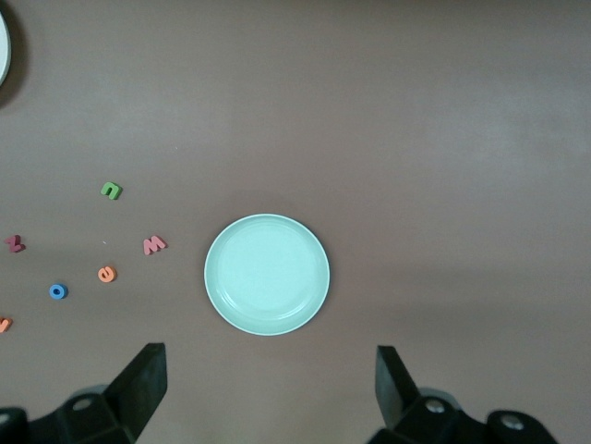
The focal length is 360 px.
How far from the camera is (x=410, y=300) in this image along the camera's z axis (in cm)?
59.3

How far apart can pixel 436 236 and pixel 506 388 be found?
29.8 cm

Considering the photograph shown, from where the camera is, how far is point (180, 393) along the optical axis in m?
0.618

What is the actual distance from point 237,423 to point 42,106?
614mm

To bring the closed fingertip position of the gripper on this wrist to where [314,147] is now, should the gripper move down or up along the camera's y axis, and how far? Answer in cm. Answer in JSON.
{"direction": "up", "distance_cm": 17.9}

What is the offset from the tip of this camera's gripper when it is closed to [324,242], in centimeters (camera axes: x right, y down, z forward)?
(5.4, -2.8, 41.8)

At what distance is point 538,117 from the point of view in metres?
0.554

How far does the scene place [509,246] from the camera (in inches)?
22.85

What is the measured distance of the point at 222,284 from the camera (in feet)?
1.908

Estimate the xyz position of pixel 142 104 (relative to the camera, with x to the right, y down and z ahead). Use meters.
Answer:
(-0.242, -0.185, 0.555)

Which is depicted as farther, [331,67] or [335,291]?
[335,291]

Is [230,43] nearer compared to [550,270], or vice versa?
[230,43]

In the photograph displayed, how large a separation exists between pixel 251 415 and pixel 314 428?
11.3 centimetres

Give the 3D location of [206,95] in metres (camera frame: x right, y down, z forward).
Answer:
(-0.142, -0.198, 0.553)

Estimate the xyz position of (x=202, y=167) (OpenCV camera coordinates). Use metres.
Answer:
(-0.151, -0.088, 0.568)

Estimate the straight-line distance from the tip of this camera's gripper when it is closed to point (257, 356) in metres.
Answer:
0.478

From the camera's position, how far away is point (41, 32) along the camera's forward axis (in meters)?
0.543

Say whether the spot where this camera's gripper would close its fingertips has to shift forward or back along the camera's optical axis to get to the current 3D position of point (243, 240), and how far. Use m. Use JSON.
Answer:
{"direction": "forward", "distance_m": 0.411}

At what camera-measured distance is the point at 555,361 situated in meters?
0.603

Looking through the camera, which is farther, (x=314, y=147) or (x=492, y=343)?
(x=492, y=343)

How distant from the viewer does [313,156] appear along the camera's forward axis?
0.564 meters

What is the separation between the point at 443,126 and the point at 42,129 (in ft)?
2.077

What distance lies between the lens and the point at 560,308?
592 millimetres

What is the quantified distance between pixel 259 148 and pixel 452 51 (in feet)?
1.087

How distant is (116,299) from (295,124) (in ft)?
1.359
